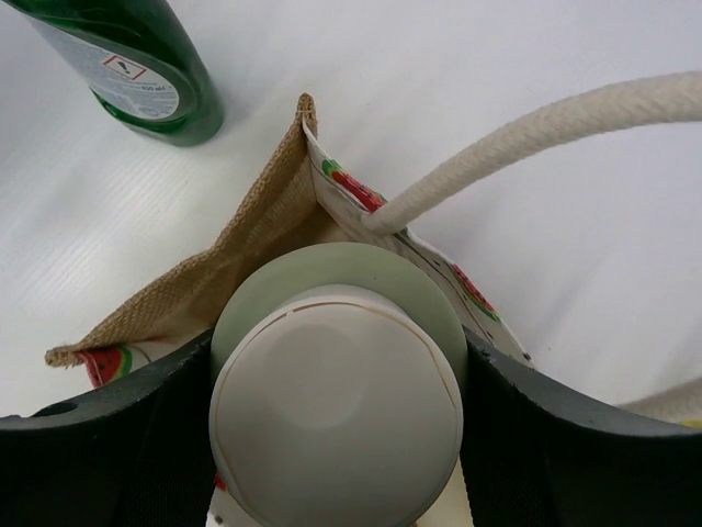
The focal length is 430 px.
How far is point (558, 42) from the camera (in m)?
0.336
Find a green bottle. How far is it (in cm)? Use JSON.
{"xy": [129, 48], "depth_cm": 19.7}
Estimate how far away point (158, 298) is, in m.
0.163
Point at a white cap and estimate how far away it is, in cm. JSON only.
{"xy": [337, 411], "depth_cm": 8.0}
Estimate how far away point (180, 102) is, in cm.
25.3
